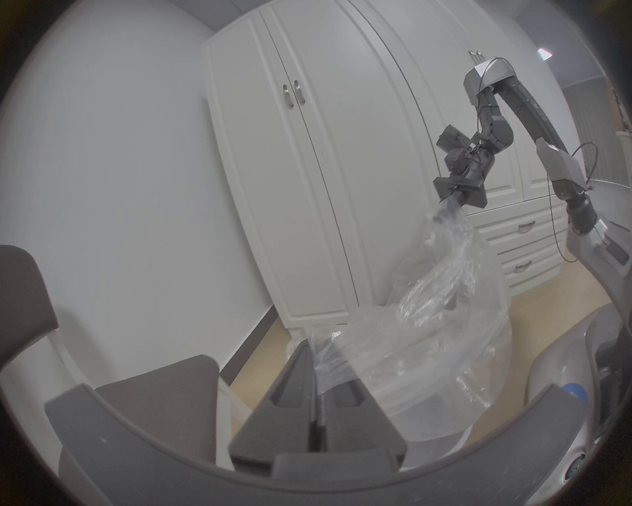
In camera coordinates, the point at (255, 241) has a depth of 73 centimetres.
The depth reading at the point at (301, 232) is 66 centimetres.
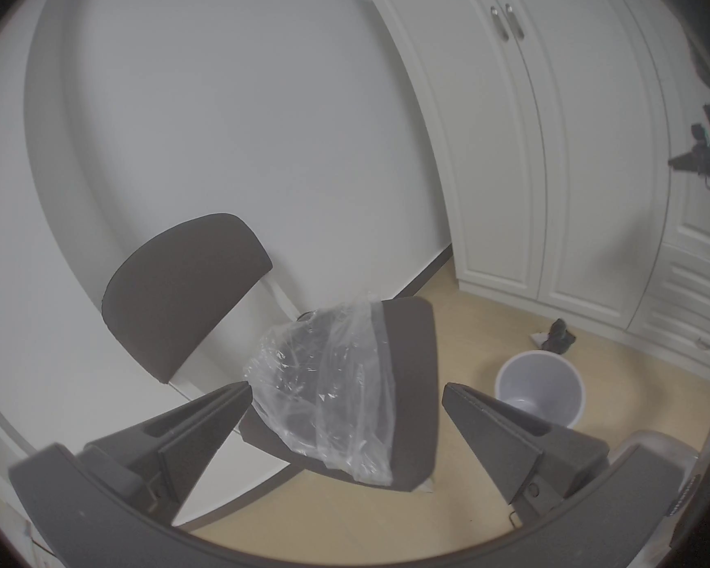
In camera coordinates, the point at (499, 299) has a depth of 90 centimetres.
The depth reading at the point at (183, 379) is 29 centimetres.
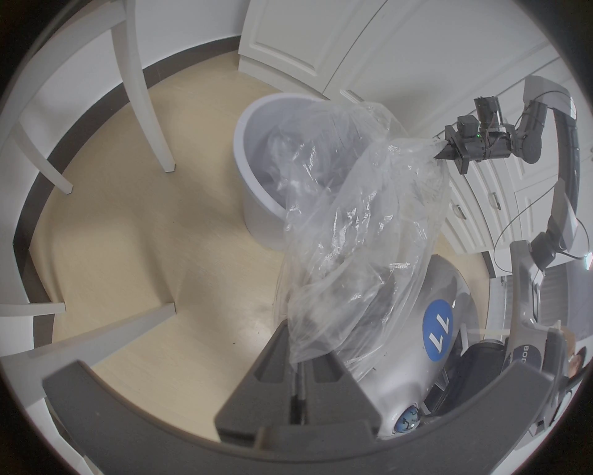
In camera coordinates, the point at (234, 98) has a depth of 43 centimetres.
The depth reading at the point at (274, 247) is 36 centimetres.
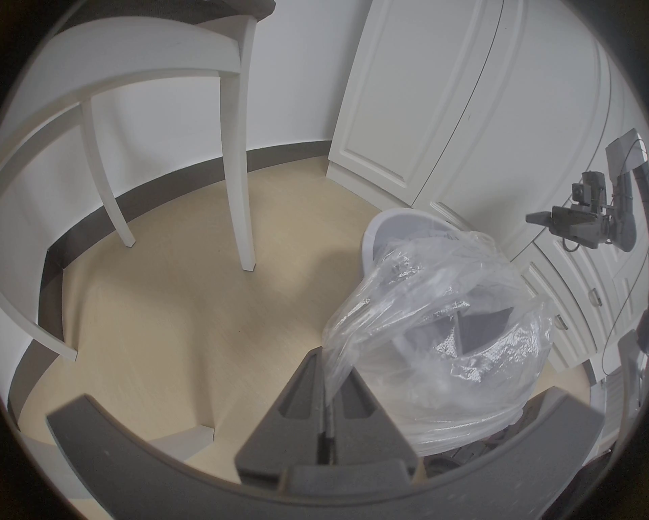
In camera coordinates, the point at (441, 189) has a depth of 48 centimetres.
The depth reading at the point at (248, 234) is 30 centimetres.
